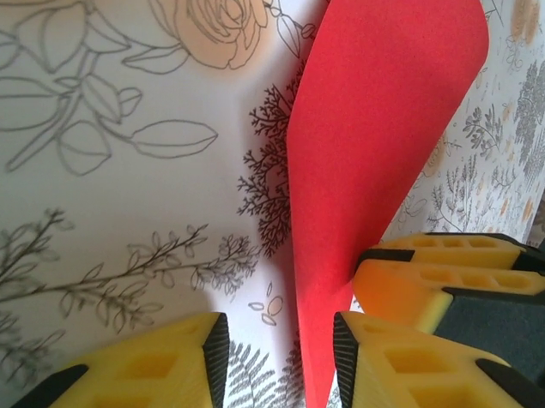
How much farther from the viewer is pixel (386, 189) than pixel (226, 219)? Use metres. Number only.
0.051
Which of pixel (247, 202) or pixel (435, 274) is the shorter distance from the camera?
pixel (247, 202)
Work out which of pixel (162, 204) and pixel (390, 280) is closer to the camera.
pixel (162, 204)
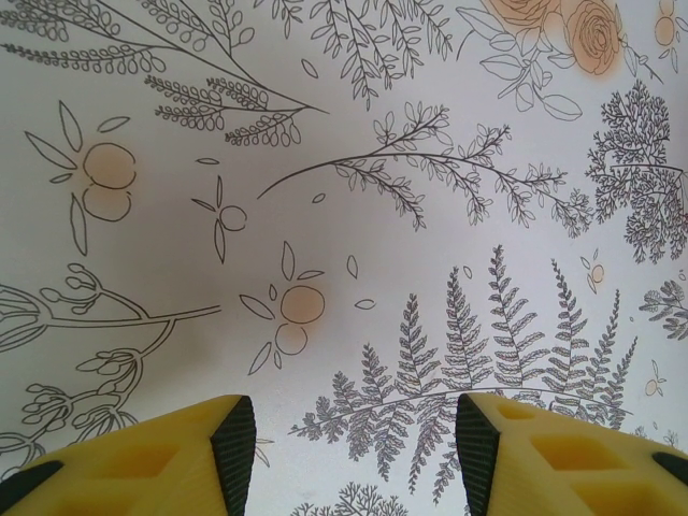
How much farther from the viewer is pixel (338, 247) than pixel (128, 456)? Use metres. Number only.
0.050
Which of pixel (552, 259) or pixel (218, 118) is the shorter distance from the camera?
pixel (218, 118)
Work out which of pixel (639, 53) and pixel (48, 377) is closer to the camera.
pixel (48, 377)
